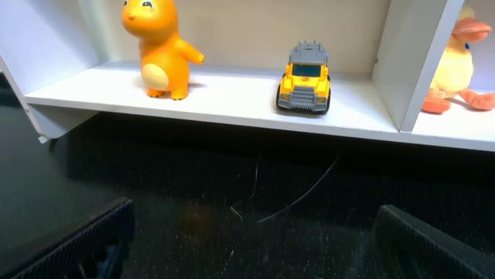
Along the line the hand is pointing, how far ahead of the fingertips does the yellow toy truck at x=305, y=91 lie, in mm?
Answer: About 207 mm along the axis.
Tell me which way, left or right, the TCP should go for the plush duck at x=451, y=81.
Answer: That's right.
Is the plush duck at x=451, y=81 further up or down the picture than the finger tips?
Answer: In the picture, the plush duck at x=451, y=81 appears further up.
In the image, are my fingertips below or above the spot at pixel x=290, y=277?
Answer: In the image, the fingertips are above the spot at pixel x=290, y=277.
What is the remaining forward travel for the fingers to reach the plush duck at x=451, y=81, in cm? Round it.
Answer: 24 cm ahead.
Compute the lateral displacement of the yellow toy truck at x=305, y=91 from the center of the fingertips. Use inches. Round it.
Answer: From here, 2 in right.
